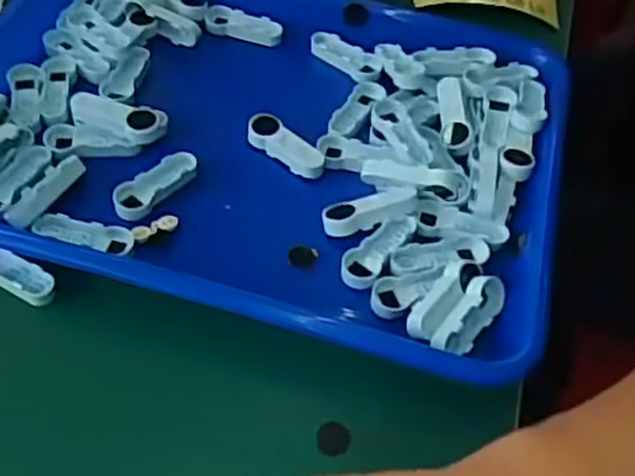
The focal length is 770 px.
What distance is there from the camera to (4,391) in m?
0.477

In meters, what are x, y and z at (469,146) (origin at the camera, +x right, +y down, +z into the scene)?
(0.085, -0.052, 0.435)

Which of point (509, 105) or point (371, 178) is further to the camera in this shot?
point (509, 105)

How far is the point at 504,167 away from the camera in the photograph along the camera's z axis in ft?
1.338

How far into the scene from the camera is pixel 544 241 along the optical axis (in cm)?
39.6

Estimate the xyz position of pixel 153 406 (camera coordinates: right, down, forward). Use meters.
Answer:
(-0.102, 0.105, 0.482)

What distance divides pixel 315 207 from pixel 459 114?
108 millimetres

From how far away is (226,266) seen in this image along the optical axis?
1.258 feet

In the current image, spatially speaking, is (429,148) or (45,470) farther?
(45,470)

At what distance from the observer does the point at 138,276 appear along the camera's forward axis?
1.119 feet

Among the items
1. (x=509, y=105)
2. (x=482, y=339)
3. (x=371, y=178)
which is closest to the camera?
(x=482, y=339)

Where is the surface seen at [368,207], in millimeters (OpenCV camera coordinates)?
(26, -15, 392)

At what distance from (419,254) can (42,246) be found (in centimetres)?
17.8

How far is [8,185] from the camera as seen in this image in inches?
15.30

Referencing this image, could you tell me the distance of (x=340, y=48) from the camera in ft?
1.559

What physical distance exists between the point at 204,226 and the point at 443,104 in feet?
0.518

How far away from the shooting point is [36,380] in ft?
1.569

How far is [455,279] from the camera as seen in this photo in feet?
1.207

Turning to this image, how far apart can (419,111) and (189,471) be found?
0.260 meters

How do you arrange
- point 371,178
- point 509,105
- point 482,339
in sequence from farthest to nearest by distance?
point 509,105, point 371,178, point 482,339

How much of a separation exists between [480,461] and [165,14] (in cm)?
33.5

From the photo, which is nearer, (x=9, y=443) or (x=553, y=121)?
(x=553, y=121)

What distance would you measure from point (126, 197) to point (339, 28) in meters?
0.178
